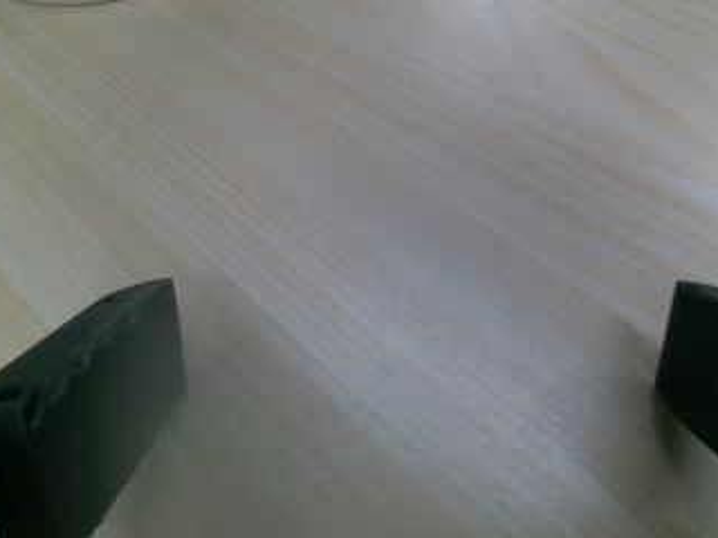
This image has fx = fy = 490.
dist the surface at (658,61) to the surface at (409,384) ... 5 inches.
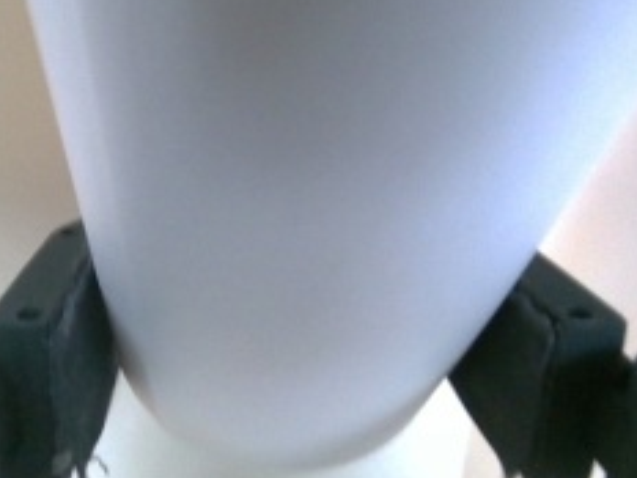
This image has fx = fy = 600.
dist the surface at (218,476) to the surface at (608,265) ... 5 inches.
